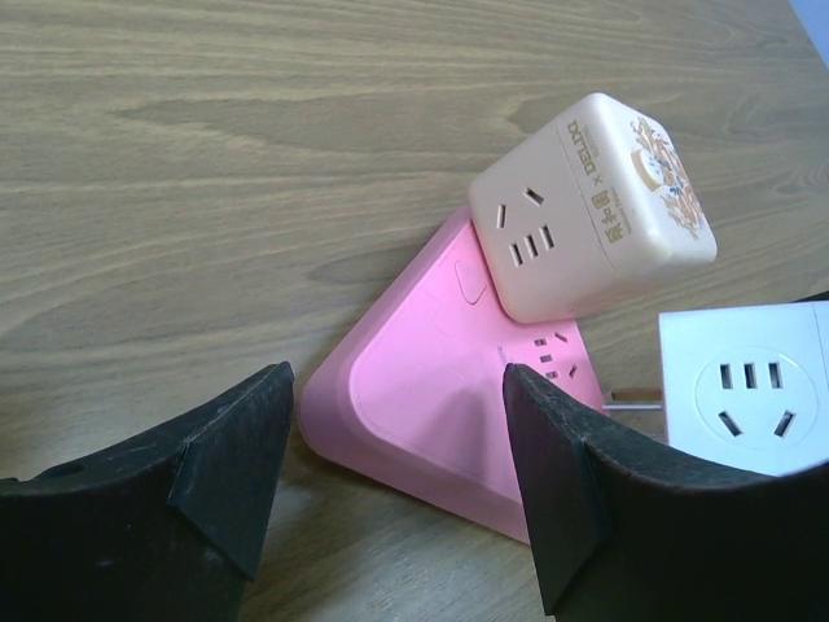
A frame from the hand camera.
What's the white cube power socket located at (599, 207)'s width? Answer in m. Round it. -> Approximately 0.07 m
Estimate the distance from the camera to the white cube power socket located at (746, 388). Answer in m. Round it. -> Approximately 0.15 m
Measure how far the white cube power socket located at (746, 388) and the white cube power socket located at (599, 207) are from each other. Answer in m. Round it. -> Approximately 0.07 m
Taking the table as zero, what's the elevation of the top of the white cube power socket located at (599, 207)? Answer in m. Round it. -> Approximately 0.09 m
